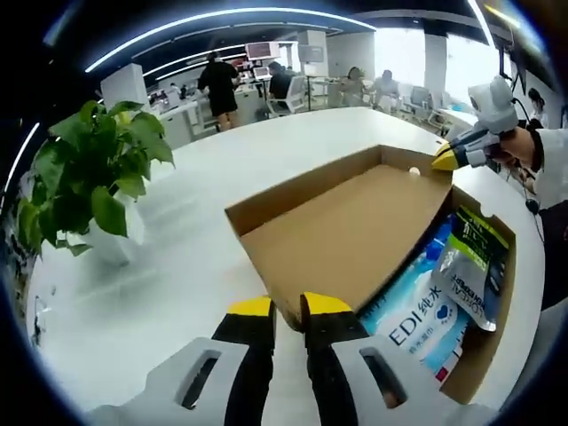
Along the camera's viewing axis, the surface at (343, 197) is 0.24 m out.
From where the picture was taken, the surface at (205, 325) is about 0.19 m away.
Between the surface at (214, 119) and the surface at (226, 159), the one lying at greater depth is the surface at (214, 119).
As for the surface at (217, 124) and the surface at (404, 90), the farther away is the surface at (404, 90).
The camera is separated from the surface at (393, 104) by 2.55 m.
